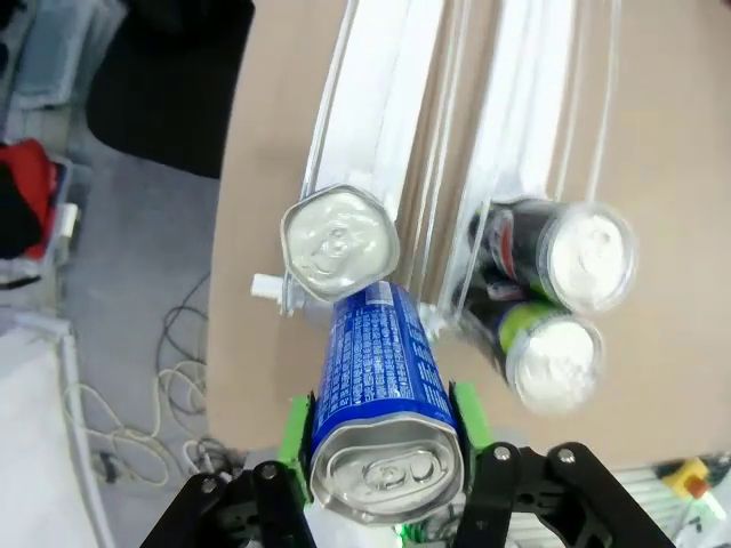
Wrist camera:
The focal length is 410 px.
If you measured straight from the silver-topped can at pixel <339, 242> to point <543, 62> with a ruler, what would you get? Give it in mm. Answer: Looks like 256 mm.
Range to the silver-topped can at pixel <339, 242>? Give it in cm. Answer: 18.2 cm or so.
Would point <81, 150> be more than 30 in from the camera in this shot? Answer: Yes
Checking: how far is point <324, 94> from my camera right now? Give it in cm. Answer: The depth is 29.0 cm.
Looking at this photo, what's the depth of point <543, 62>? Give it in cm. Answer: Roughly 28.9 cm from the viewpoint.
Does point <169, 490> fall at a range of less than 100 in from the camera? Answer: Yes
